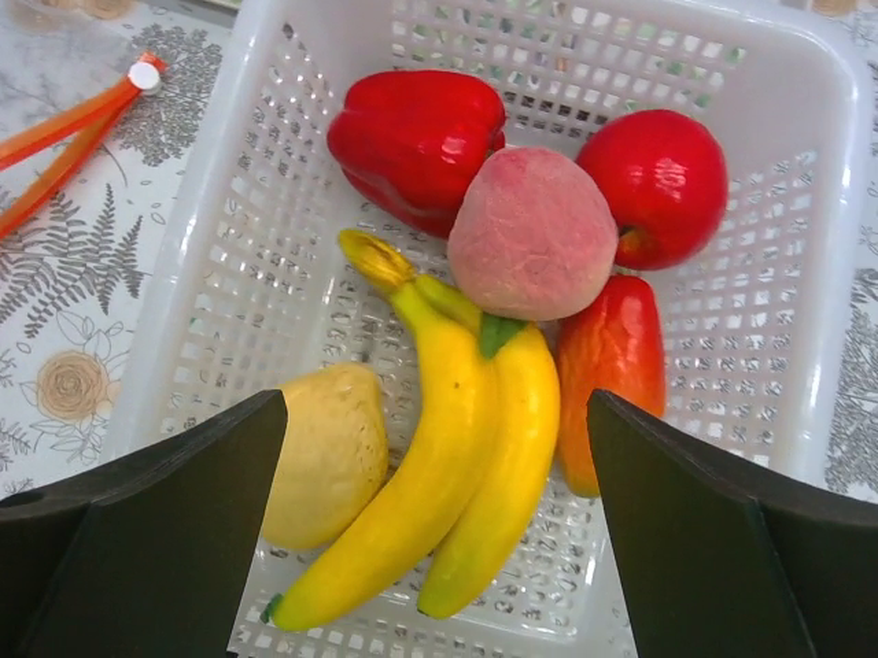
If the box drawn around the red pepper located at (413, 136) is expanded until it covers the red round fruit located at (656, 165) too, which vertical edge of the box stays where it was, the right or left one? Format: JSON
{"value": "left"}
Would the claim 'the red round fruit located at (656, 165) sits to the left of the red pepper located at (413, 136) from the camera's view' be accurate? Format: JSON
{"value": "no"}
